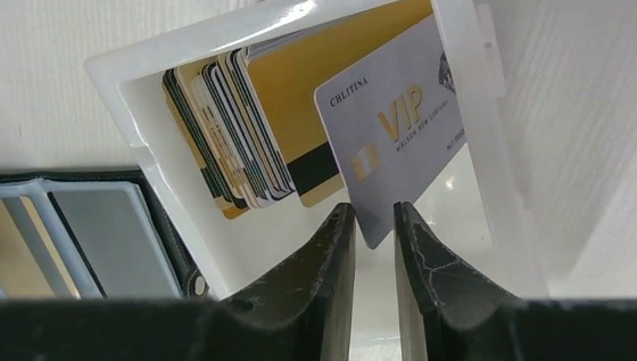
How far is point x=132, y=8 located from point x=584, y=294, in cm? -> Estimated: 26.9 centimeters.
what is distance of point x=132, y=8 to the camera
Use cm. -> 23.8 centimeters or so.
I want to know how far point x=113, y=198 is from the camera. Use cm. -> Maybe 28.8 centimeters.
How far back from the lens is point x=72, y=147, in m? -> It's 0.293 meters away.
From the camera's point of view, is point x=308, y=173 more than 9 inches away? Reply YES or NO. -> NO
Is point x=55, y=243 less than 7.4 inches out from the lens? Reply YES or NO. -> NO
